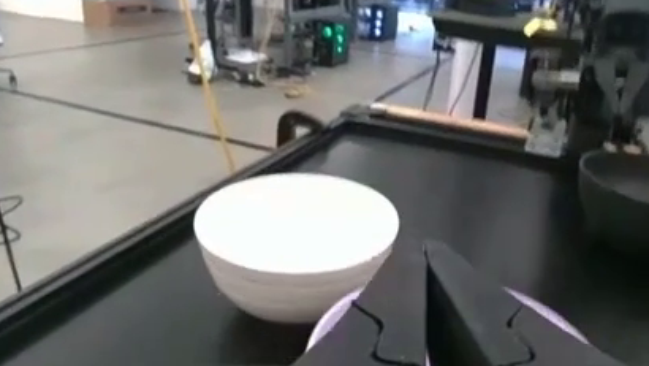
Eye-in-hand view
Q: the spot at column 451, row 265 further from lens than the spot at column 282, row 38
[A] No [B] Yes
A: A
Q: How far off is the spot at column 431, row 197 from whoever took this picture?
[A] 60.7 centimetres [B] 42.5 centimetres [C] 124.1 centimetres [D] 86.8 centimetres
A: A
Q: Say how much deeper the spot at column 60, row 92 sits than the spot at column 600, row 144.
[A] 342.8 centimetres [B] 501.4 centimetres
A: A
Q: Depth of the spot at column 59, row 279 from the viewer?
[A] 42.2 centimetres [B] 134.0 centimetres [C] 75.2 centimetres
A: A
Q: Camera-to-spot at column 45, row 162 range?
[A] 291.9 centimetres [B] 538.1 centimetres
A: A
